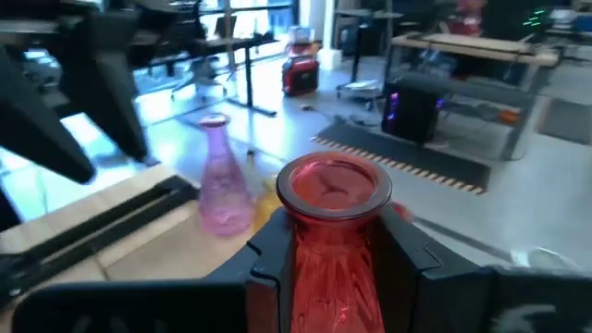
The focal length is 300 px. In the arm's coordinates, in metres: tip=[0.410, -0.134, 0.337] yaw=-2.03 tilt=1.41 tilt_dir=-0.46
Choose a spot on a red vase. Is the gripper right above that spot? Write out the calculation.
Red vase: at (326, 250)
Spot straight below the gripper: (331, 218)
Offset right in the picture ≈ -0.003 m
Offset up in the picture ≈ -0.018 m
Picture right, in the arm's axes = (cos(yaw), sin(yaw)) = (cos(-2.03), sin(-2.03)) = (-0.443, -0.896)
Picture up, in the arm's axes = (-sin(yaw), cos(yaw)) = (0.896, -0.443)
Move = offset right × picture right + offset up × picture up = -0.003 × (-0.443, -0.896) + (-0.018) × (0.896, -0.443) = (-0.015, 0.011) m
Target = tip + move = (0.410, -0.134) + (-0.015, 0.011) = (0.395, -0.123) m
Distance to move = √((-0.015)² + 0.011²) = 0.019 m
Lined up (within 0.02 m)? 0.019 < 0.02, so yes
